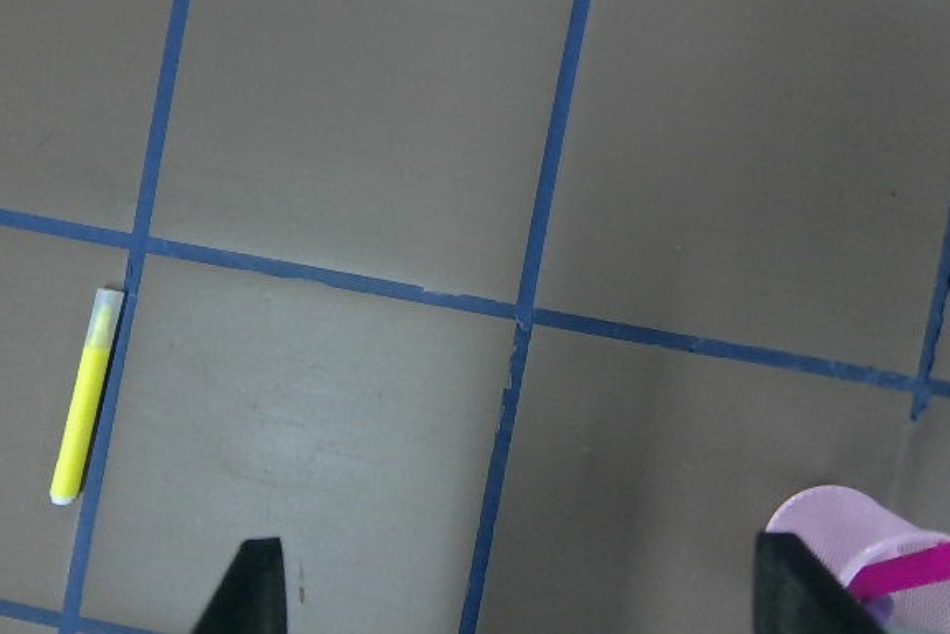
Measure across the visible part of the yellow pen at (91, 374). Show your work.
Real size ≈ 13.1 cm
Endpoints: (61, 503), (111, 291)
Size in the image = √((111 − 61)² + (503 − 291)²) = 218 px
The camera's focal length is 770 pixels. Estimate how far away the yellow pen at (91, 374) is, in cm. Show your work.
Depth = focal length × real size / size in the image = 770 × 13.1 / 218 = 46.3 cm
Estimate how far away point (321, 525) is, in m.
0.468
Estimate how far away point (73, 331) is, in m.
0.473
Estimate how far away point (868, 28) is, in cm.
46.2
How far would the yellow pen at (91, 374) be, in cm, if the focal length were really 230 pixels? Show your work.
Depth = focal length × real size / size in the image = 230 × 13.1 / 218 = 13.8 cm
